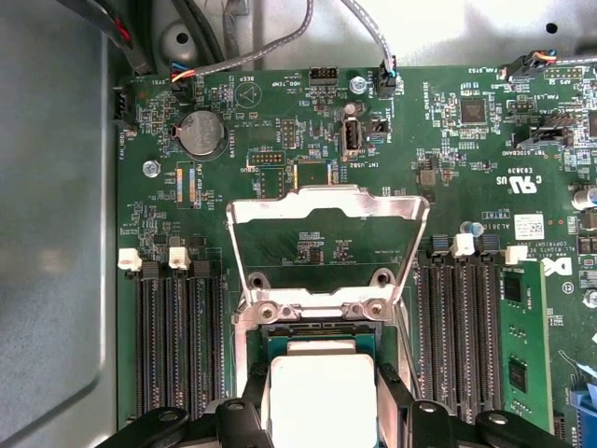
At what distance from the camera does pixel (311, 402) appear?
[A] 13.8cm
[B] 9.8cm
[A] 13.8cm

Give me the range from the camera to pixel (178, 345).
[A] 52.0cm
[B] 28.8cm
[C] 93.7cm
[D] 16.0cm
[D] 16.0cm

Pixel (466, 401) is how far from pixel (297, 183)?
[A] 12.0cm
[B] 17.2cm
[A] 12.0cm

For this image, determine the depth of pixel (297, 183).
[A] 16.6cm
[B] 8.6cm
[A] 16.6cm

